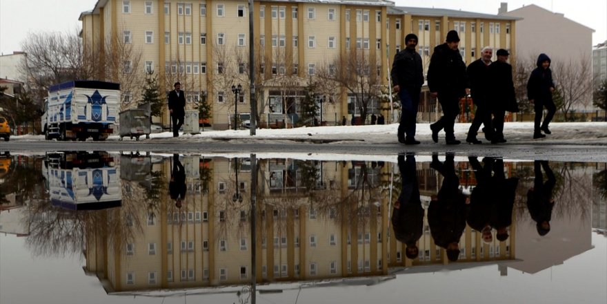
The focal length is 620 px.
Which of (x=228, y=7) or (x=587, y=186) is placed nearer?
(x=587, y=186)

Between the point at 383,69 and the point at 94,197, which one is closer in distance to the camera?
the point at 94,197

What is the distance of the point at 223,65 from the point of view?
6769 cm

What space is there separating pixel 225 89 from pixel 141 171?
58.5 metres

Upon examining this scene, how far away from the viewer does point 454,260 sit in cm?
240

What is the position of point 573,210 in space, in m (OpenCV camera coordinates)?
(1.60, 0.35, 3.70)

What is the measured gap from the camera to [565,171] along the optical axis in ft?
21.0

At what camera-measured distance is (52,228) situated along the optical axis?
3238 mm

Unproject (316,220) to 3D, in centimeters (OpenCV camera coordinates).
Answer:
(7, 38, 345)

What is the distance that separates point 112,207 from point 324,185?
201 centimetres

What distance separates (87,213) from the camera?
148 inches

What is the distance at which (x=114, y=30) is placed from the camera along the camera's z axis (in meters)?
65.1

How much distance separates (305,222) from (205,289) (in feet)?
4.43

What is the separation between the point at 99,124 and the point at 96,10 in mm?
47866

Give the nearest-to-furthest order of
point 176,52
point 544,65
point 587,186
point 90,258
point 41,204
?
point 90,258
point 41,204
point 587,186
point 544,65
point 176,52

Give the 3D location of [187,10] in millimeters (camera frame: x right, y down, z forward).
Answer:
(-13136, -15943, 70500)

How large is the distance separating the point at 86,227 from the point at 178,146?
14.3 meters

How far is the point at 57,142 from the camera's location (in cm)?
2552

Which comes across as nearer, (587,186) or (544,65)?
(587,186)

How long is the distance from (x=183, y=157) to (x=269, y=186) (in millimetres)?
5360

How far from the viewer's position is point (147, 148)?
15.5 meters

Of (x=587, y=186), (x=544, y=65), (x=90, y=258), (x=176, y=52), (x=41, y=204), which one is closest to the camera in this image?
(x=90, y=258)

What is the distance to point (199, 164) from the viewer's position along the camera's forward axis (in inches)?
335
